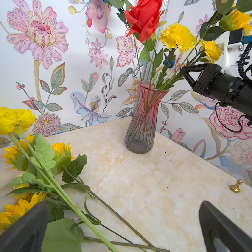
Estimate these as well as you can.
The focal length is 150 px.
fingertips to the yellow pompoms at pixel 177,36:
12.8 inches
